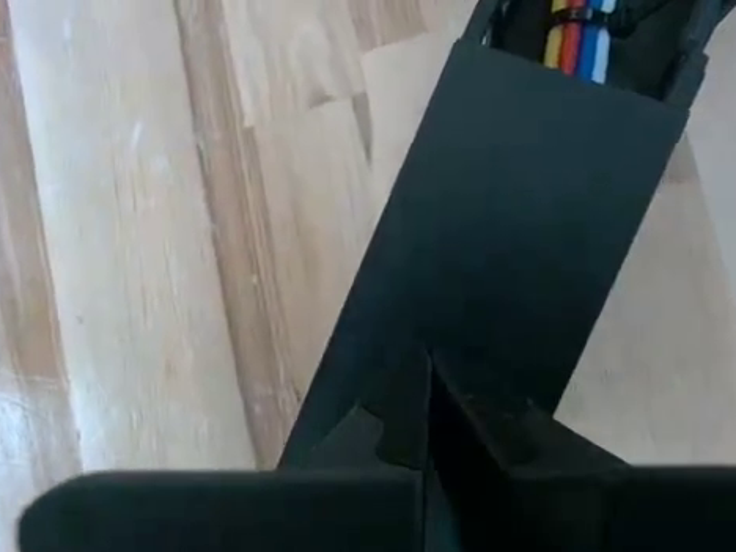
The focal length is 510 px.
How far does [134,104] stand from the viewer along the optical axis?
16.2 centimetres

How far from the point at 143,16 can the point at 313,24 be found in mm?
55

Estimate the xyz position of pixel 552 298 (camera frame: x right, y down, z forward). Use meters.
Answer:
(0.036, 0.004, 0.098)

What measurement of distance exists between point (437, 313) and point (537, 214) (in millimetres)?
27

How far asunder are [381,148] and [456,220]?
5.9 cm

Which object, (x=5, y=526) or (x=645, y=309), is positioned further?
(x=5, y=526)

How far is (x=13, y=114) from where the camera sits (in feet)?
0.578

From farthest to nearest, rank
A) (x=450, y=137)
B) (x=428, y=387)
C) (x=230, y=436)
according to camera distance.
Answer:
(x=230, y=436), (x=450, y=137), (x=428, y=387)

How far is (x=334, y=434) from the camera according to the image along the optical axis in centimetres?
6.5

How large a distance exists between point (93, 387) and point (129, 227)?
52 mm

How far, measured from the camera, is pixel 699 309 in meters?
0.129

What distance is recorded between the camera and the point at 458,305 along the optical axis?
99 mm

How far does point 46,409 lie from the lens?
0.168 metres

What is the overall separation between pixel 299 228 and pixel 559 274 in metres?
0.083

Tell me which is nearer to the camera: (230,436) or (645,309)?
(645,309)

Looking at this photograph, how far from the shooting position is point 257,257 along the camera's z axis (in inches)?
6.17

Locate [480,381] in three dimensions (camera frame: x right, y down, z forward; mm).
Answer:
(18, 17, 82)

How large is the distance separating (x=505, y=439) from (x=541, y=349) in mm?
39

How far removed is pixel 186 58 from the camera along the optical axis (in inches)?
6.35

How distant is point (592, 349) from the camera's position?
13.5cm

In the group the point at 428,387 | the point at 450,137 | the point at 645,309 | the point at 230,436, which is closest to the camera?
the point at 428,387

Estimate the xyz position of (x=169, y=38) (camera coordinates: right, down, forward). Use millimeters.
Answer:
(-62, -75, 161)

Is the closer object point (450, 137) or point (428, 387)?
point (428, 387)
